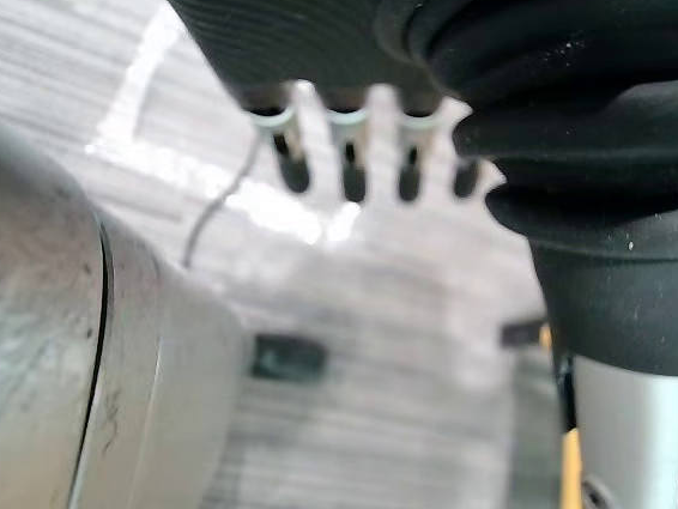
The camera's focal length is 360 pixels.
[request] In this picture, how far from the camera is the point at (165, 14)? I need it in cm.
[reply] The point at (165, 14) sits about 63.3 centimeters away.
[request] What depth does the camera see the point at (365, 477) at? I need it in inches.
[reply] 19.3 inches from the camera.
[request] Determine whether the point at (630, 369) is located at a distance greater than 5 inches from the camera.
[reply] No.
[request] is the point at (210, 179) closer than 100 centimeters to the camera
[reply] Yes.
